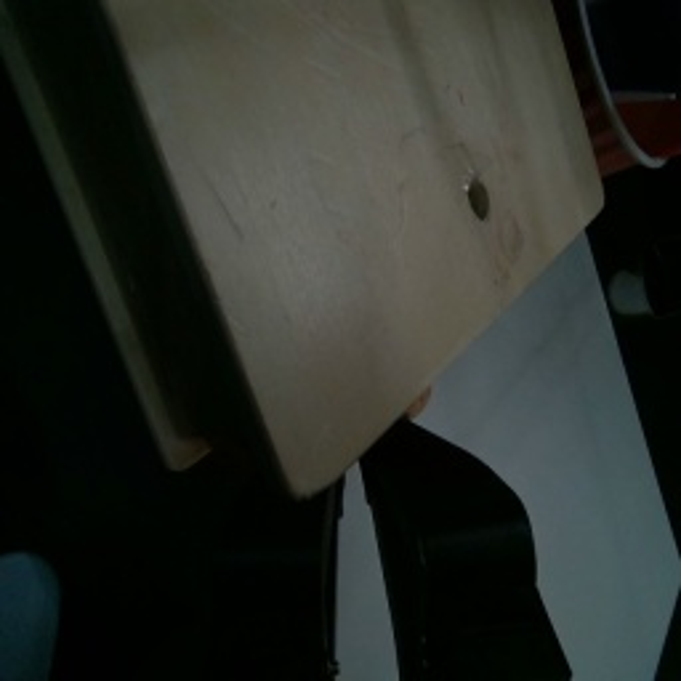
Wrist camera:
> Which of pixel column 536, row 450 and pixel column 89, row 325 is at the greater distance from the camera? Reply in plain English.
Pixel column 536, row 450.
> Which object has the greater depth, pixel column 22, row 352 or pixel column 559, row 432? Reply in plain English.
Pixel column 559, row 432 is further away.
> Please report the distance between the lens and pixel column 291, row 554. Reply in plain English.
It's about 7 centimeters away.
